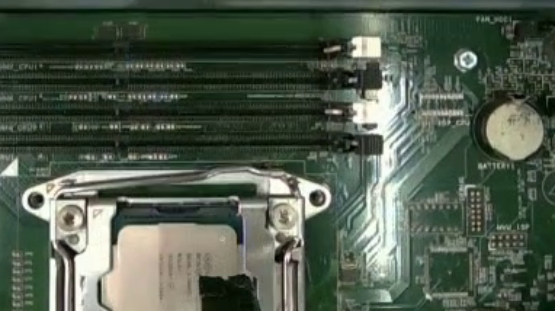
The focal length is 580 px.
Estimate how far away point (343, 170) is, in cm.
19.5
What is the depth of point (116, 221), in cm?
18.8
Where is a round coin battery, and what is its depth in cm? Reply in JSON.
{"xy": [513, 128], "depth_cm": 19.1}
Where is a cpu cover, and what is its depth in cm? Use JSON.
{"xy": [67, 265], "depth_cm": 18.6}
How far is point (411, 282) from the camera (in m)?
0.19
